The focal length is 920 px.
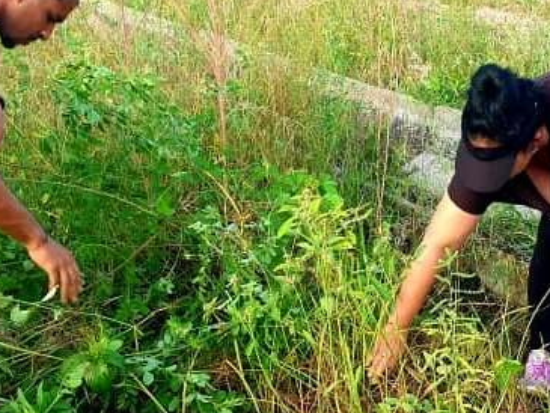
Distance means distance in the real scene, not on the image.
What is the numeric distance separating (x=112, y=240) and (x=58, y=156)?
1.55 ft

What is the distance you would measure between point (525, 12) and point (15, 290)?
4.37m

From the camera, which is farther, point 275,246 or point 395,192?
point 395,192

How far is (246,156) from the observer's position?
11.5 ft

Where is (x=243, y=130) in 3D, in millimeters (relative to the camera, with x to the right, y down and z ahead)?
(-110, -282, 3466)

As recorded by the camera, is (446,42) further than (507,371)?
Yes

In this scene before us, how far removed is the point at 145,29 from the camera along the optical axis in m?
4.55

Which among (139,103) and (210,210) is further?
(139,103)

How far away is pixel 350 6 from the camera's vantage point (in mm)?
4665

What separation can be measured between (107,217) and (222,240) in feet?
1.57

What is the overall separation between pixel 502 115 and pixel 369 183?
150 cm

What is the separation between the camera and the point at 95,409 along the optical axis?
251 cm

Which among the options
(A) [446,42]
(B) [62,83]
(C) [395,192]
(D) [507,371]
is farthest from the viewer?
(A) [446,42]

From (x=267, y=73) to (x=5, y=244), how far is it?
1569 mm

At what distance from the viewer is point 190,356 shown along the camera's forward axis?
2.49 m

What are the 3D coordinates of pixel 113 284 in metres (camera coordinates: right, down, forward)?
(-0.46, 0.22, 2.79)

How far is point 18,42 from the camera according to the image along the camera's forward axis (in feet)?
7.67

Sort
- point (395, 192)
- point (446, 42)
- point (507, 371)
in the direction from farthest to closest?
point (446, 42)
point (395, 192)
point (507, 371)

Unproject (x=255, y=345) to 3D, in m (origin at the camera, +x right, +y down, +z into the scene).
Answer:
(-0.04, 0.34, 2.27)

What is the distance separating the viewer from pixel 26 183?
297 centimetres

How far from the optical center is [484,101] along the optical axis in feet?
6.33

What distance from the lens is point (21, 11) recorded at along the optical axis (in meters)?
2.27

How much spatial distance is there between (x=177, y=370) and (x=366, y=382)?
1.59ft
